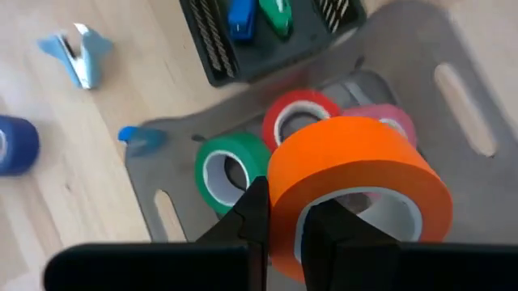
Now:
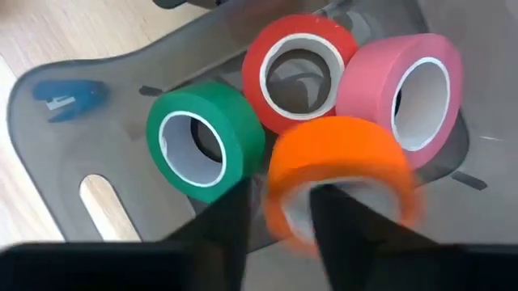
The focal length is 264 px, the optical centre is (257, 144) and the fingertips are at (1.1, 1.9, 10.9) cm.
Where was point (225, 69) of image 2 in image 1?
[251, 123]
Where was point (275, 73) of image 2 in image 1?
[285, 127]
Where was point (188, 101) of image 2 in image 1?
[229, 143]
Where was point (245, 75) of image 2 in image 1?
[265, 128]
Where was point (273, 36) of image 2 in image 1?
[284, 102]
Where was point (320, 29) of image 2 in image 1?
[316, 98]
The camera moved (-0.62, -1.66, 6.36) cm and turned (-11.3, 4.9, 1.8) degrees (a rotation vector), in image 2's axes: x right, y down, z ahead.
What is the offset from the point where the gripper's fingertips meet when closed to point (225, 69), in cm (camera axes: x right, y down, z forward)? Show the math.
Same point in image 1: (251, 123)
Lens distortion: small
Corrected for the turn = (251, 123) rotated by (11.3, -4.9, -1.8) degrees = (226, 69)
Shift in x = 226 − 225 = 1 px, too small to triangulate
Estimated depth ≈ 16.3 cm
Right of the camera = (x − centre x) × depth / focal length = (225 − 257) × 16.3 / 264 = -2.0 cm
Down from the camera = (y − centre y) × depth / focal length = (69 − 144) × 16.3 / 264 = -4.6 cm
From the fingertips = (right, down, depth) − fingertips = (-2.0, -4.6, 16.3) − (1.1, 1.9, 10.9) = (-3.1, -6.5, 5.4) cm
Between the fingers? no
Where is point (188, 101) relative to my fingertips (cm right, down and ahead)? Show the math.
Same point in image 1: (229, 143)
Lens distortion: small
Corrected for the turn = (229, 143) rotated by (11.3, -4.9, -1.8) degrees = (204, 91)
Shift in x = 204 − 188 = 16 px
Pixels from centre = 204 − 257 = -53 px
Depth = (focal length × move right − pixels from centre × move ahead) / shift = (264 × (-0.62) − (-53) × 6.36) / 16 = (-163.68 − (-337.08)) / 16 = 173.4 / 16 = 10.8 cm
Right of the camera = (x − centre x) × depth / focal length = (188 − 257) × 10.8 / 264 = -2.8 cm
Down from the camera = (y − centre y) × depth / focal length = (101 − 144) × 10.8 / 264 = -1.8 cm
From the fingertips = (right, down, depth) − fingertips = (-2.8, -1.8, 10.8) − (1.1, 1.9, 10.9) = (-3.9, -3.7, -0.1) cm
Between the fingers? no
